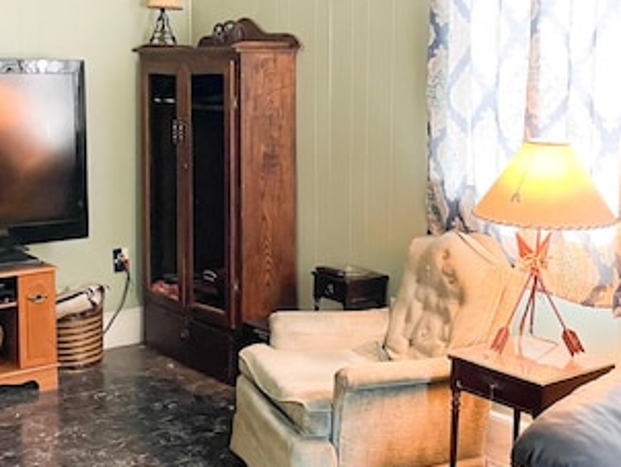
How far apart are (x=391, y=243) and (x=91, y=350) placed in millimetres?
1711

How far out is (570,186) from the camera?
120 inches

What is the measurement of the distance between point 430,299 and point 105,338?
2.35 m

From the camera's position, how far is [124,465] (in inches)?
154

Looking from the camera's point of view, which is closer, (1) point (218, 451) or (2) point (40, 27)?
(1) point (218, 451)

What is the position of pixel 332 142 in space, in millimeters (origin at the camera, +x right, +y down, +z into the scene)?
(97, -409, 4681)

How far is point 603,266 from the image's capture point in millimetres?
3494

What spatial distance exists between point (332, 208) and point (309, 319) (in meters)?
0.82

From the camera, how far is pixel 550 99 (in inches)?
141

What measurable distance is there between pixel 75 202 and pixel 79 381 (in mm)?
864

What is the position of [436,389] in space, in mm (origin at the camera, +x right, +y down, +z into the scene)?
(417, 516, 3440)

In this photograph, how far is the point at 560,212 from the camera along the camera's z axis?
9.87ft

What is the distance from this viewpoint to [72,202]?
16.5 ft

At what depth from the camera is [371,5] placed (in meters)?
4.40

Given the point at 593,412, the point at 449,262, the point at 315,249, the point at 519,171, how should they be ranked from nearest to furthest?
the point at 593,412 → the point at 519,171 → the point at 449,262 → the point at 315,249

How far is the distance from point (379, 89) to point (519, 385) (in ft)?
5.75

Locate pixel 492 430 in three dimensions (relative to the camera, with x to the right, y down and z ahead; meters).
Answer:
(0.69, 0.75, 3.94)

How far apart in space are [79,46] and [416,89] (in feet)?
6.30

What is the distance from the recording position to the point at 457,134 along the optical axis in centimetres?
396

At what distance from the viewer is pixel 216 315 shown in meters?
4.92

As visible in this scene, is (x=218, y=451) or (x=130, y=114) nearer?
(x=218, y=451)

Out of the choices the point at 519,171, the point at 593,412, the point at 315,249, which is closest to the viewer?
the point at 593,412

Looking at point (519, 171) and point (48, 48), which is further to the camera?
point (48, 48)
